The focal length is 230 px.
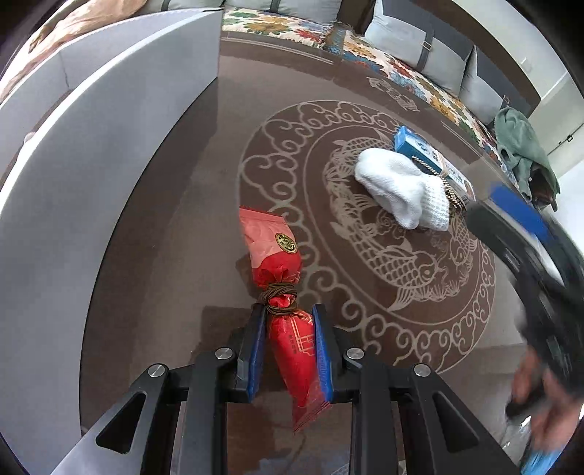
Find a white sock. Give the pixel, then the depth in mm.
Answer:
[402,186], 152 mm

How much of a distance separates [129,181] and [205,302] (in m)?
0.113

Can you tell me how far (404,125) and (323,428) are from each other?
38.5 centimetres

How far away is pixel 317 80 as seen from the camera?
25.3 cm

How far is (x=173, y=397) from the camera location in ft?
0.208

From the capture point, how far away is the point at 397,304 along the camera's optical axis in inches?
6.64

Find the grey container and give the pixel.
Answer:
[73,154]

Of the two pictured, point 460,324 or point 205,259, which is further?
point 460,324

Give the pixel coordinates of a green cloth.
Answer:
[522,146]

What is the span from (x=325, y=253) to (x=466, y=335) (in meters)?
0.196

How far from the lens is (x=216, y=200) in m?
0.162

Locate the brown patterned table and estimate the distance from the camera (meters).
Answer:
[204, 205], 0.158 meters

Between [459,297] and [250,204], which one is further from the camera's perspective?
[459,297]

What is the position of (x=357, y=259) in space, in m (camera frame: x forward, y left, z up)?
(0.172, -0.057, -0.005)

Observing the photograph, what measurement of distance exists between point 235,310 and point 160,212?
0.092 metres

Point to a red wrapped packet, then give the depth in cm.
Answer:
(277, 270), 11.7 cm

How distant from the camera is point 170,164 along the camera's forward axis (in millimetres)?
162

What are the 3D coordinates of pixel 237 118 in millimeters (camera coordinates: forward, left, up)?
(193, 49, 135)

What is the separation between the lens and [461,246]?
0.214 m

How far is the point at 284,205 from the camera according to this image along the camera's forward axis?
173 mm

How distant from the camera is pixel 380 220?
19.0 centimetres

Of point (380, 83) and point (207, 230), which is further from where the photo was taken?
point (380, 83)

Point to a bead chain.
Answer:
(451, 190)
